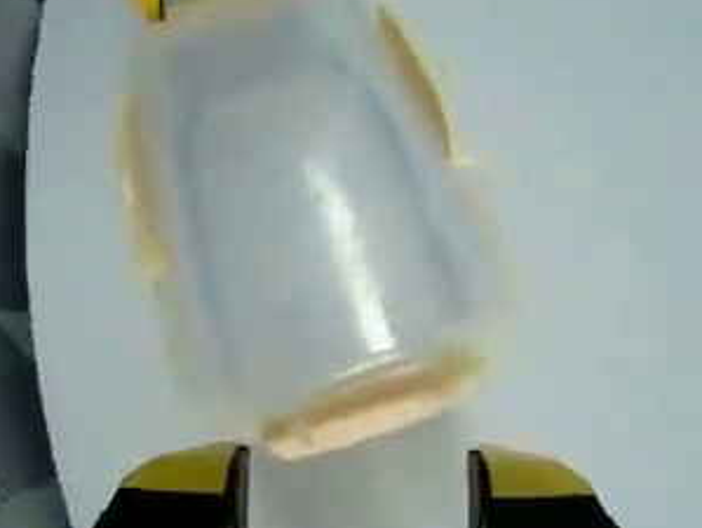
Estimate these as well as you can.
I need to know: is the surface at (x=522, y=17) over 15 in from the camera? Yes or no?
No.
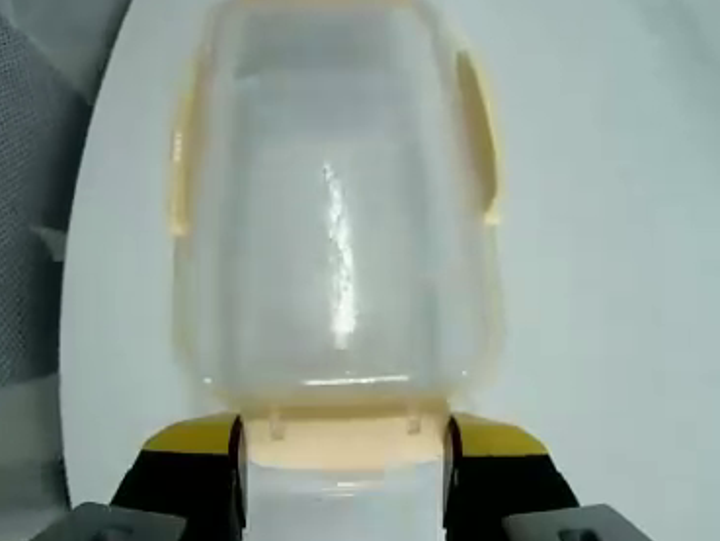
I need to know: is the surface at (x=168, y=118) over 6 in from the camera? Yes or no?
Yes.
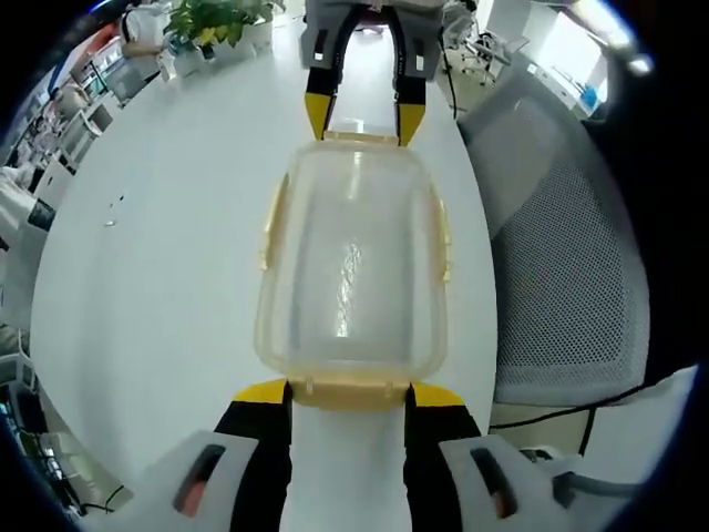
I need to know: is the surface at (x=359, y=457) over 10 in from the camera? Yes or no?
No.
